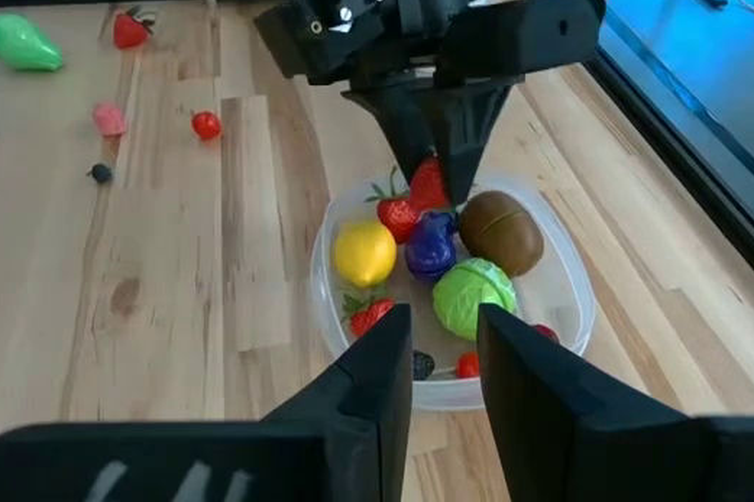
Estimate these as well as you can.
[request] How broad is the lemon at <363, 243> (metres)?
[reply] Around 0.042 metres, I'd say.
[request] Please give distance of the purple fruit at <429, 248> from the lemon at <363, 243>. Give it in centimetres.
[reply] Close to 4.4 centimetres.
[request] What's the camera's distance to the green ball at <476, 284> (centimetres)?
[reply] Estimated at 29.5 centimetres.
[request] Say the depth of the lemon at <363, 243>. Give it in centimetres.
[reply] Around 31.2 centimetres.
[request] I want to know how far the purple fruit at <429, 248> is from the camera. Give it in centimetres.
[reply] Maybe 31.6 centimetres.
